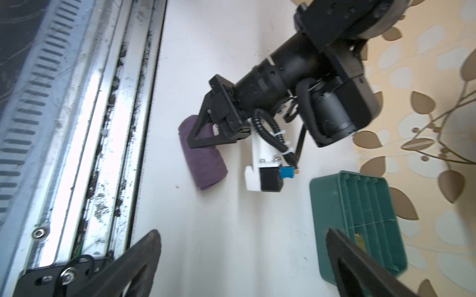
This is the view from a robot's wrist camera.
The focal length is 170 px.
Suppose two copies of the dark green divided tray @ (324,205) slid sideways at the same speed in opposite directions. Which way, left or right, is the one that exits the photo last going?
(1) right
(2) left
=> (2)
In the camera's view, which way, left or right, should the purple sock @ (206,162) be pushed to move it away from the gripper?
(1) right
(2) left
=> (2)
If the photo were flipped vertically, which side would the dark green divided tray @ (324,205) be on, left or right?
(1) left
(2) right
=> (2)
